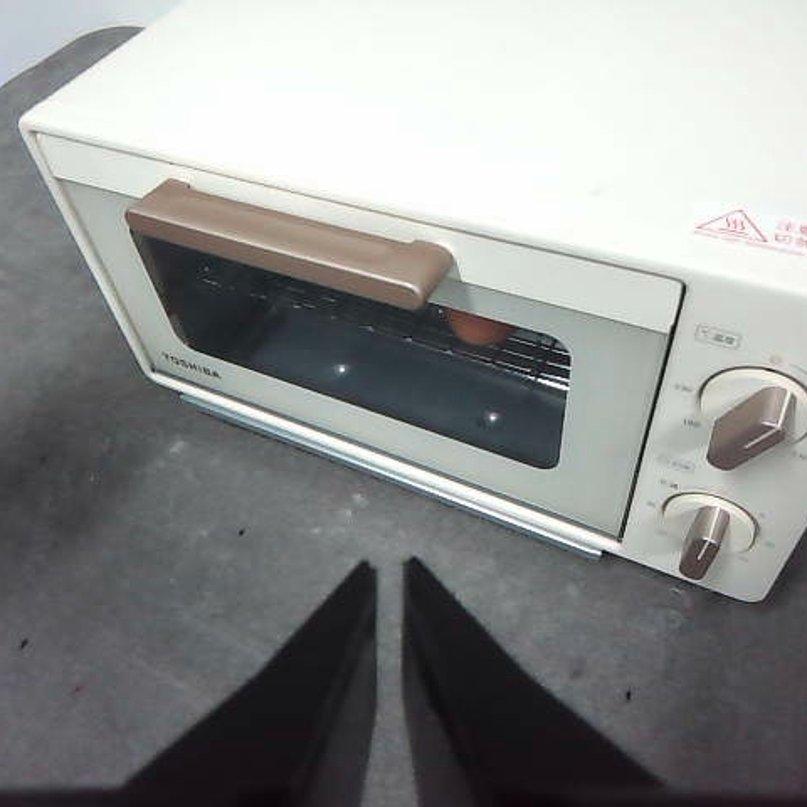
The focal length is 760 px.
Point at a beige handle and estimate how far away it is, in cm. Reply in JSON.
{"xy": [384, 269], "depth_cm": 26.7}
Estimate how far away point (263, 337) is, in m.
0.50
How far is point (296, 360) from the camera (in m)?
0.48
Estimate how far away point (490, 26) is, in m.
0.35
